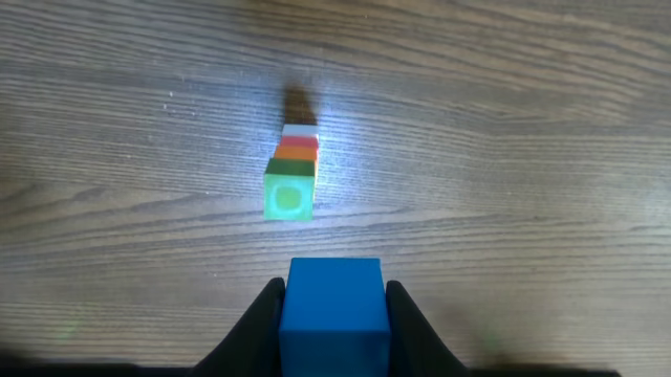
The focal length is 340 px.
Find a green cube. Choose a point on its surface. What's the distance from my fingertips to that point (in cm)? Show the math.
Where the fingertips would meet: at (334, 297), depth ≈ 9.9 cm
Green cube: at (289, 173), depth ≈ 17.7 cm
Forward = object depth - fingertip depth = 17.7 - 9.9 = 7.8 cm
Right of the fingertips ≈ -2.3 cm
Down from the fingertips ≈ -4.0 cm
Total distance = √(forward² + right² + down²) = √(7.8² + (-2.3)² + (-4.0)²) = 9.1 cm
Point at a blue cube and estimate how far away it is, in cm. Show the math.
Position in the image: (333, 325)
Opposite edges: (282, 317), (387, 317)
Size in pixels = 387 - 282 = 105 px
Real size ≈ 2.5 cm
Distance from the camera = focal length × real size / size in pixels = 340 × 2.5 / 105 = 8.1 cm
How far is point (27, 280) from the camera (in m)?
0.303
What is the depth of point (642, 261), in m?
0.351
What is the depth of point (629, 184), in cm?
31.3
